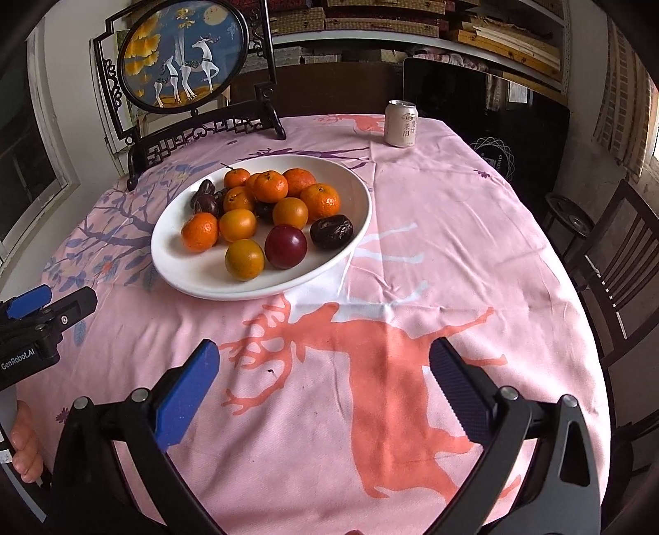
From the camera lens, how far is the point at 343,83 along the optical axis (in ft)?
3.028

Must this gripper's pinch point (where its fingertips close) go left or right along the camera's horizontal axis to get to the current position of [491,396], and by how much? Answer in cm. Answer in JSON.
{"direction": "right", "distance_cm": 5.3}

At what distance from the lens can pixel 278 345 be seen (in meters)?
0.189

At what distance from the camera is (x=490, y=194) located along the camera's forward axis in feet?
1.011

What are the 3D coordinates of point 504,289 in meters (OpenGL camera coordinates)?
(0.176, -0.021, -0.205)

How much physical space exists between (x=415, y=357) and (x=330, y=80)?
1.188 metres

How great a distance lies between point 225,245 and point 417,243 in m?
0.205

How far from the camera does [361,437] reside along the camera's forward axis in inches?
5.51

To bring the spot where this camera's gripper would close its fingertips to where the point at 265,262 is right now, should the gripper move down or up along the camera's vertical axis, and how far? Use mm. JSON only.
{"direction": "up", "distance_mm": 43}

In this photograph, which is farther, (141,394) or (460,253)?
(460,253)

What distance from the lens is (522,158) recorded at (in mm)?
899

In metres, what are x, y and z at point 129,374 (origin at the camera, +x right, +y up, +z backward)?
(-0.182, -0.098, -0.166)

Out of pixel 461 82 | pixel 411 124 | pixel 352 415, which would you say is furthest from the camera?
pixel 461 82

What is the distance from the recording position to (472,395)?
0.068 meters

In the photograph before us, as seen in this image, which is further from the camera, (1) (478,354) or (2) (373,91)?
(2) (373,91)

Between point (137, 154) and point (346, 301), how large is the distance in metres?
0.593

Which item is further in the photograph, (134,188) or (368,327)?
(134,188)

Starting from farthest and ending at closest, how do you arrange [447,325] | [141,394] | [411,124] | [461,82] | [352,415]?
[461,82]
[411,124]
[447,325]
[352,415]
[141,394]

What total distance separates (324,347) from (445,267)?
0.140m

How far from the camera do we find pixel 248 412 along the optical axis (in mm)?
155

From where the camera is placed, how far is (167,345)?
0.619 feet

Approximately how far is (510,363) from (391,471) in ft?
0.408

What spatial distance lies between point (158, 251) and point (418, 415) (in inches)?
11.04

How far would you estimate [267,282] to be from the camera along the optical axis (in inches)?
8.86

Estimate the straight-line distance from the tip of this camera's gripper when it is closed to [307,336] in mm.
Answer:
68

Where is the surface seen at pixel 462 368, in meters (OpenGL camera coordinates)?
(0.051, -0.037, -0.079)

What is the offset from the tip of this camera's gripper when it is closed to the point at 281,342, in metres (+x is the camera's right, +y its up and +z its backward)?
(-0.036, -0.021, -0.062)
